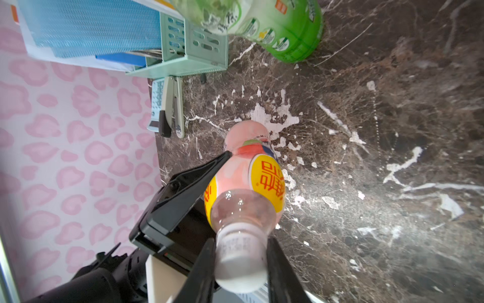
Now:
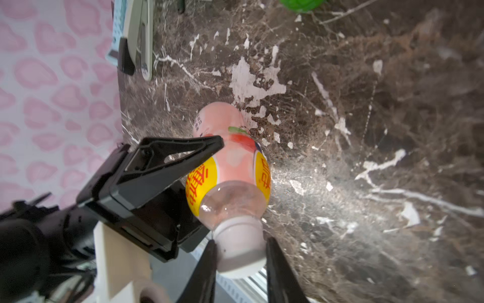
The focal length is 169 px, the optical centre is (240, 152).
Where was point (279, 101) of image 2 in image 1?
[295, 130]
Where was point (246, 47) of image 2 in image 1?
[259, 95]
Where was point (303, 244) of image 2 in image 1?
[352, 261]
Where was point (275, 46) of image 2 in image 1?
[282, 89]
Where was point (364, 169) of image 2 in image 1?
[389, 171]
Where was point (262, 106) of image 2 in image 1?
[281, 137]
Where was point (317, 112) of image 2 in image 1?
[330, 132]
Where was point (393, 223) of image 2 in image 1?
[437, 218]
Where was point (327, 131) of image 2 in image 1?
[344, 145]
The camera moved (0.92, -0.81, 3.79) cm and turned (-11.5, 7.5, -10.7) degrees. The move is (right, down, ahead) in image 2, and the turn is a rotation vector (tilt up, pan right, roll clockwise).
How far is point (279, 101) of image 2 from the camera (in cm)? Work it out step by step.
Match in image 1: (295, 130)
Lens distortion: small
Without the rotation = (295, 130) rotated by (11.5, -7.5, 10.7) degrees = (279, 105)
Disparity in y = 105 - 101 = 4 px, too small to triangulate
Depth ≈ 22.2 cm
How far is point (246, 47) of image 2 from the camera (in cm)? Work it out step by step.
Match in image 1: (259, 95)
Lens distortion: small, but non-square pixels can throw off triangulation
Depth ≈ 23.6 cm
